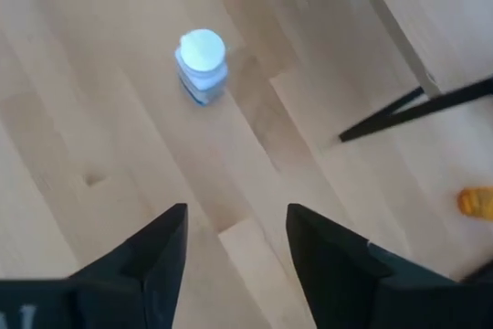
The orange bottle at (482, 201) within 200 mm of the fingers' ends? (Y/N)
N
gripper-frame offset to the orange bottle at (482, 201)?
right by 28.2 cm / down by 9.7 cm / forward by 18.8 cm
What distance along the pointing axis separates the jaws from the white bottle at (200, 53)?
17.4 cm
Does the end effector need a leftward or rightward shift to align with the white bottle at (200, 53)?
left
